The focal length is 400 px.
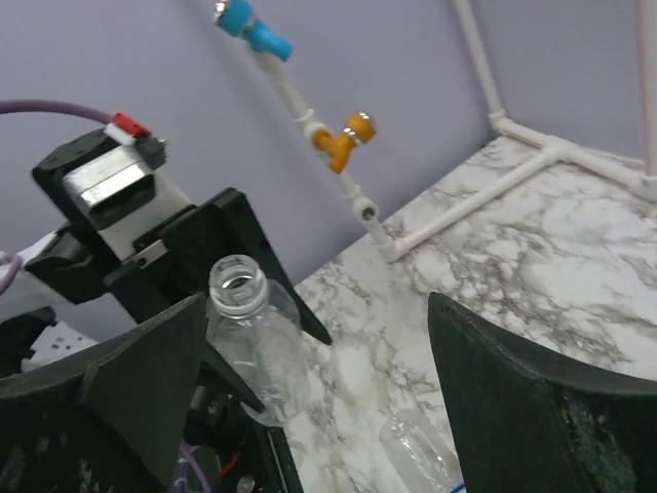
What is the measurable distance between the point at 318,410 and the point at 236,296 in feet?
1.507

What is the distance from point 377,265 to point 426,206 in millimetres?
169

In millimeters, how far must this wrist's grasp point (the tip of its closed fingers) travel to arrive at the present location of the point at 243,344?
107

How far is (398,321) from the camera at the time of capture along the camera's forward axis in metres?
0.660

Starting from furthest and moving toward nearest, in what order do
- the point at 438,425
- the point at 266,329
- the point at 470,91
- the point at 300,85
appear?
the point at 470,91
the point at 300,85
the point at 438,425
the point at 266,329

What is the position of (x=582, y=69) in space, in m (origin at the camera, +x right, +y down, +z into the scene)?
(0.396, -0.284, 0.627)

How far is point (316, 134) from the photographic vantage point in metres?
0.562

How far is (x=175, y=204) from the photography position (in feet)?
0.895

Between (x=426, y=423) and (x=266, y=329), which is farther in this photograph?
(x=426, y=423)

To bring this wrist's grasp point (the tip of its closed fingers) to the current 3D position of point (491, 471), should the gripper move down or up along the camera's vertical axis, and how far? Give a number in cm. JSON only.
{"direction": "down", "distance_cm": 2.9}

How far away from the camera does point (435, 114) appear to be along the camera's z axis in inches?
33.47

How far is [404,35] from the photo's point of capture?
75.5 cm

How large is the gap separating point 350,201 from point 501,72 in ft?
1.414

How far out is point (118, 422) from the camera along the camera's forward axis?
88 millimetres

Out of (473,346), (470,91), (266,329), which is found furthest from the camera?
(470,91)

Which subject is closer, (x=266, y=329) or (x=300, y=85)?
(x=266, y=329)

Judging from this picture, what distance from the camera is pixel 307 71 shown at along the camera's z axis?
720mm

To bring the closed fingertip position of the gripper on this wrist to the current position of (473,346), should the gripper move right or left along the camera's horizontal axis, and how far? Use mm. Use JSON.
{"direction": "right", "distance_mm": 40}

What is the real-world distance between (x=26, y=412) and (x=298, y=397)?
0.752ft

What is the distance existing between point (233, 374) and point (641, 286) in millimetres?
522

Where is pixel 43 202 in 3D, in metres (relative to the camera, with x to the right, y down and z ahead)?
(-0.483, -0.078, 0.666)

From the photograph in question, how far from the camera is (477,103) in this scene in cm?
87.3

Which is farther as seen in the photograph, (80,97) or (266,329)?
(80,97)

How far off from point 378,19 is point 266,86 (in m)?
0.240

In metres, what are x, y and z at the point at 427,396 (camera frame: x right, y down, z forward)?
(0.130, 0.200, 0.543)

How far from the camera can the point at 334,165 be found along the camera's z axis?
502mm

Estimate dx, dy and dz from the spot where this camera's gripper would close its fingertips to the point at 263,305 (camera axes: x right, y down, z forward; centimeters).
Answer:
(-3.3, 1.2, 7.7)
